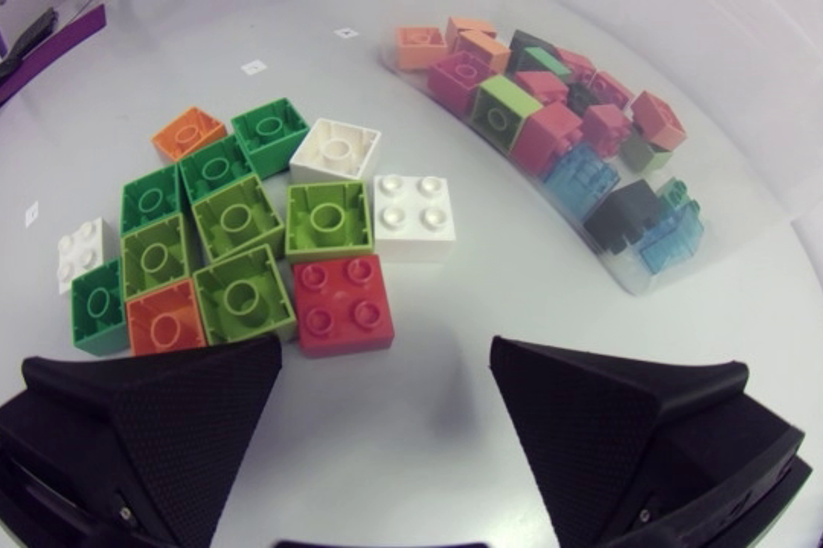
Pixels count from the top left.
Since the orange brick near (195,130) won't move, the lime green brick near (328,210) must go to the left in the image to meet it.
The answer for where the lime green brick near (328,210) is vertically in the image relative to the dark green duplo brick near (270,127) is down.
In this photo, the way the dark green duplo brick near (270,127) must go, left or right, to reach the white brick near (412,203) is right.
